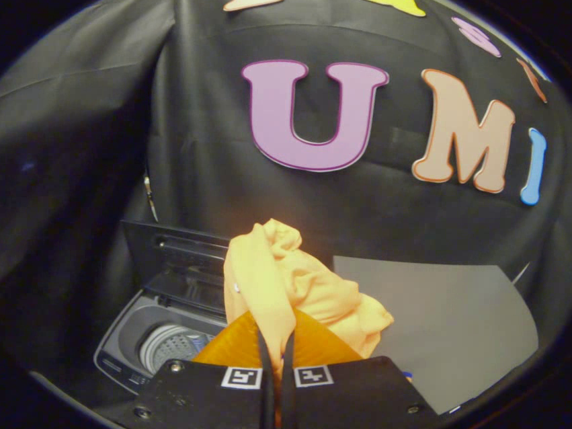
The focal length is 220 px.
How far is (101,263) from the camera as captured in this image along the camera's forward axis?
1.252 ft

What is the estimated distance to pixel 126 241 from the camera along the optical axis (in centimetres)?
35.4

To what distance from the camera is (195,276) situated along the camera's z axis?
1.199 feet

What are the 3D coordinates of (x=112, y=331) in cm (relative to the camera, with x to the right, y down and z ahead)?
(-36.9, 28.2, 29.0)

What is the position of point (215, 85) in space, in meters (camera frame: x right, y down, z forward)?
(-0.161, -0.349, 0.411)

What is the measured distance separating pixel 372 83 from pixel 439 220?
1.300 feet

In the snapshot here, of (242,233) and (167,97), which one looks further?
(242,233)

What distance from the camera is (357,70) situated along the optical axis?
33.7 centimetres

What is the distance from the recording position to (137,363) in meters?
0.261

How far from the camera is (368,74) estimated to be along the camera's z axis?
13.23 inches

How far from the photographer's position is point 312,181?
1.604 ft

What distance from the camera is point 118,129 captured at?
33.7 centimetres

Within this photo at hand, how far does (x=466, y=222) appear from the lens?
43.7 centimetres

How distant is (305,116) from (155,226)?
381 millimetres

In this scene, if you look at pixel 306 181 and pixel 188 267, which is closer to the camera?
pixel 188 267

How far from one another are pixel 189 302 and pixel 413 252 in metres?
0.568

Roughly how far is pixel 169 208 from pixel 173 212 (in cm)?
1.9

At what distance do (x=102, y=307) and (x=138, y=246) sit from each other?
0.272 metres

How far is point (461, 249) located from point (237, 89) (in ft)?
2.457

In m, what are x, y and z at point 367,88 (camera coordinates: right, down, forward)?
(0.166, -0.294, 0.354)
